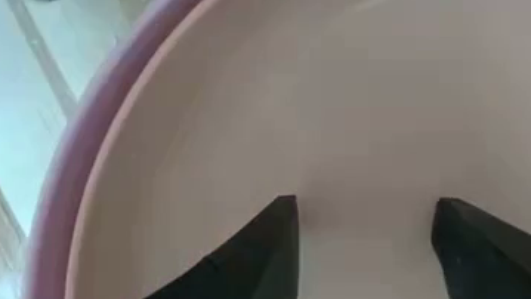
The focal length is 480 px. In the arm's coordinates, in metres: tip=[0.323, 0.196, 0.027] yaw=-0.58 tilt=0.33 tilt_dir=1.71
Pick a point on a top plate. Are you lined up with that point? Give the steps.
Top plate: pixel (469, 92)
Where the gripper would land: (383, 201)
Offset right in the image ≈ 0.021 m
Offset up in the image ≈ 0.028 m
Image right, in the arm's axes = (cos(yaw), sin(yaw)) = (cos(-0.58), sin(-0.58)) = (0.836, -0.548)
Image up, in the arm's axes = (-sin(yaw), cos(yaw)) = (0.548, 0.836)
Move = offset right × image right + offset up × image up = 0.021 × (0.836, -0.548) + 0.028 × (0.548, 0.836) = (0.033, 0.012) m
Goal = tip + move = (0.323, 0.196) + (0.033, 0.012) = (0.356, 0.208) m
Length of the move = √(0.033² + 0.012²) = 0.035 m
Lined up (within 0.02 m)? 0.035 ≥ 0.02, so no
